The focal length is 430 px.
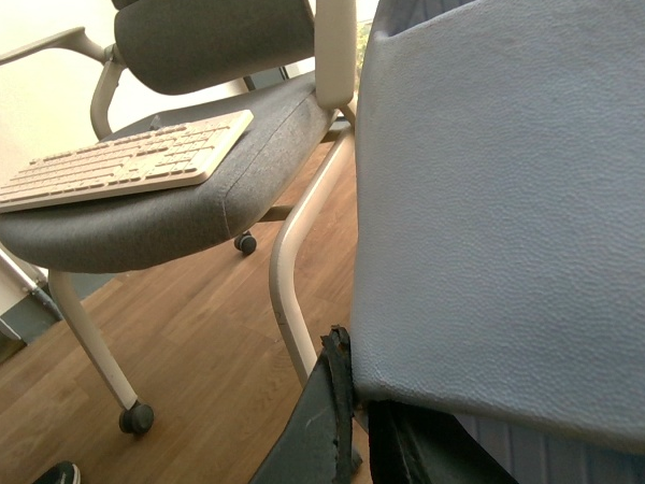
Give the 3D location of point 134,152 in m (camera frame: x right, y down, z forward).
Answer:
(-0.251, -0.120, 0.569)

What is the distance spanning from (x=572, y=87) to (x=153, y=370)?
1.082 meters

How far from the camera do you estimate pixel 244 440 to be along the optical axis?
0.741 meters

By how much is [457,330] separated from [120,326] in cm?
131.3

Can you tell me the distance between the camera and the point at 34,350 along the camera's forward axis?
1272 millimetres

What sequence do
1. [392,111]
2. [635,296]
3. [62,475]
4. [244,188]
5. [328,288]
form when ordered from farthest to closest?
[328,288] → [62,475] → [244,188] → [392,111] → [635,296]

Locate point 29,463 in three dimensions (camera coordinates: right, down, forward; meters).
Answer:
(-0.619, 0.466, 0.880)

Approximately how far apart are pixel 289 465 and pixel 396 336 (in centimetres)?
2.6

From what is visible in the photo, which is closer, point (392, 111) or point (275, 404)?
point (392, 111)

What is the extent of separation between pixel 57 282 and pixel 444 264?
2.310 feet

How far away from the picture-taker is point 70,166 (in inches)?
24.80

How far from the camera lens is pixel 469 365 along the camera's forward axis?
0.207ft

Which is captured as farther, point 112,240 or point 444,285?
point 112,240

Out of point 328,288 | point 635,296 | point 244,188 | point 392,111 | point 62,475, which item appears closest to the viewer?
point 635,296

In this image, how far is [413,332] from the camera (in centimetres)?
7.0

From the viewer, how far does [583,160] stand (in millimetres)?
61

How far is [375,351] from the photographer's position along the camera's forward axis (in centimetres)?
7.5

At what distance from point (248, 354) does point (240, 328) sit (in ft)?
0.331

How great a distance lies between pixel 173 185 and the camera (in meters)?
0.441

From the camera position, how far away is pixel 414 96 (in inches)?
3.15

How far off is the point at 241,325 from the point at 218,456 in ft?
1.137

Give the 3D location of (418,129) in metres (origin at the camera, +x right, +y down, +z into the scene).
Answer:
(0.017, -0.020, 0.077)

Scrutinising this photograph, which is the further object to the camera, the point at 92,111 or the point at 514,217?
the point at 92,111
